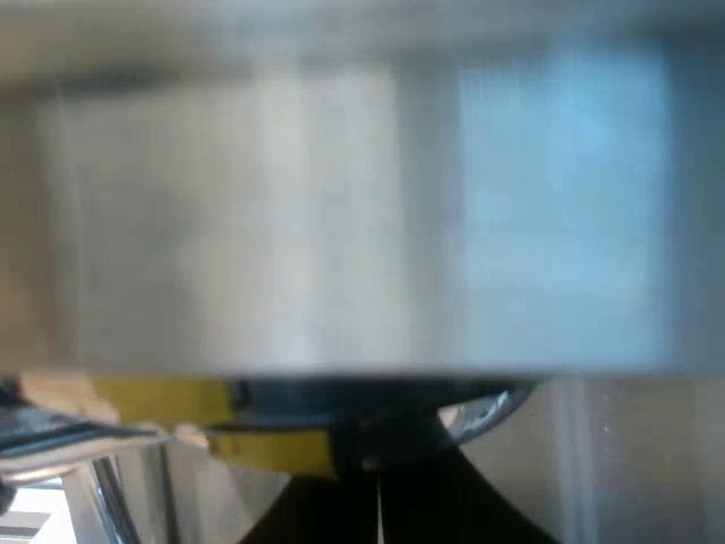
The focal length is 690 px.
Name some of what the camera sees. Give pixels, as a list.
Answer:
- machine (340, 215)

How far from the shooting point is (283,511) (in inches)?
3.99
